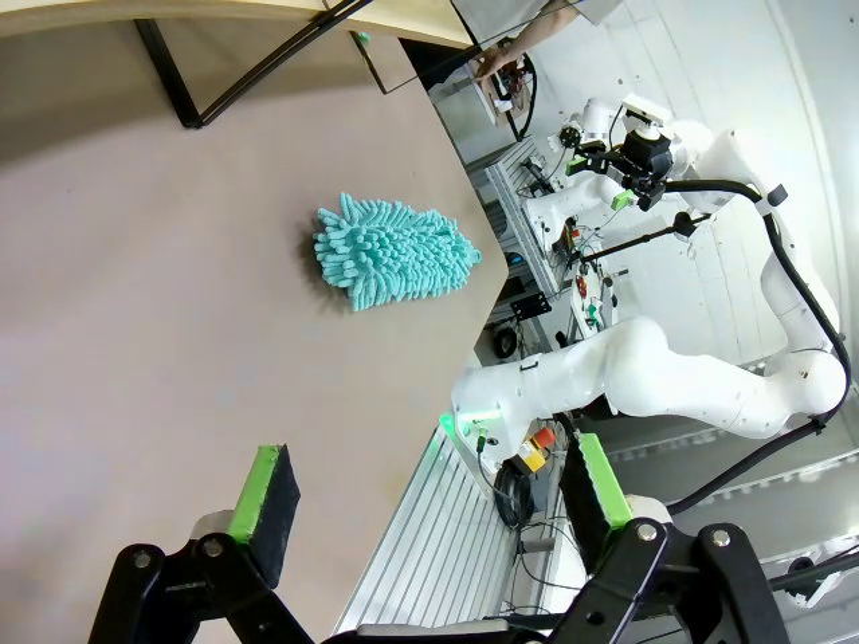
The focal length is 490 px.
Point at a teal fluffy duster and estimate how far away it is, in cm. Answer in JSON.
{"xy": [383, 251], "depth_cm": 49.7}
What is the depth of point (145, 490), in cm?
25.4
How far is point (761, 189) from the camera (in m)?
0.649
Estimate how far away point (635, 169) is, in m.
0.690
